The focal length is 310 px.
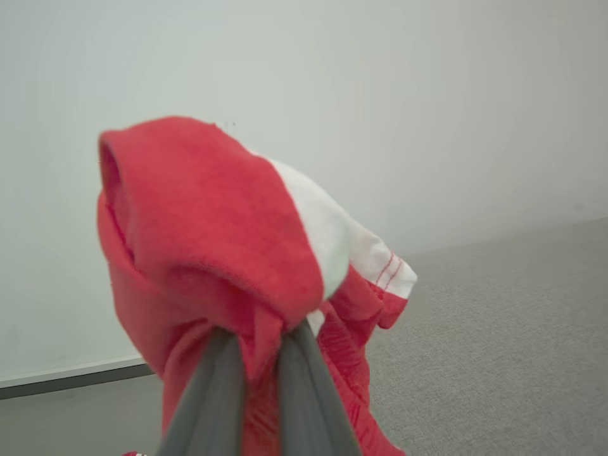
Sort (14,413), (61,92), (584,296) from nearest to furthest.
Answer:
(584,296), (61,92), (14,413)

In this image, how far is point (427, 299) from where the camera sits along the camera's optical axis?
0.399 meters

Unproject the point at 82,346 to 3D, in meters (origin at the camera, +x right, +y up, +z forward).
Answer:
(-0.576, -0.308, 0.716)

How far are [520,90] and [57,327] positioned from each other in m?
1.233

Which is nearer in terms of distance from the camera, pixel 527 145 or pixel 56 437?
pixel 56 437

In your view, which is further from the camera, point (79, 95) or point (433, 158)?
point (433, 158)

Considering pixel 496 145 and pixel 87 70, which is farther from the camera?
pixel 496 145

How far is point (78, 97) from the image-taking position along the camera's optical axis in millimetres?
564

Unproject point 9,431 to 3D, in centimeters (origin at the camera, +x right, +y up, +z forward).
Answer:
(-72.0, -49.8, 61.6)

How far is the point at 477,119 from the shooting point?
75.9cm

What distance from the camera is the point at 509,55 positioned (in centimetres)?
72.8

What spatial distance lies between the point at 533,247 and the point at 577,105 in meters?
0.547

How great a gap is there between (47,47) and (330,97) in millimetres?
546

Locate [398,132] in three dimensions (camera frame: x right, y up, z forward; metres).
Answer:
(0.203, 0.211, 0.729)

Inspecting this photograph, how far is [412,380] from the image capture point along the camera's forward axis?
292 millimetres

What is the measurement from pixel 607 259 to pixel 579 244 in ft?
0.179

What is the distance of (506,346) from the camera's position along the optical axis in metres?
0.309

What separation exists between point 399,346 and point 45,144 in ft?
2.388

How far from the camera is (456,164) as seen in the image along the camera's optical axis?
2.578 ft

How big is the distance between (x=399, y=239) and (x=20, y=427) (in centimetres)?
106.3

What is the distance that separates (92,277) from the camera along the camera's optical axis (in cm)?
66.9

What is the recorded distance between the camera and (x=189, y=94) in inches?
24.04

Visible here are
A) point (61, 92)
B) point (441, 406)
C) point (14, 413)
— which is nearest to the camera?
point (441, 406)
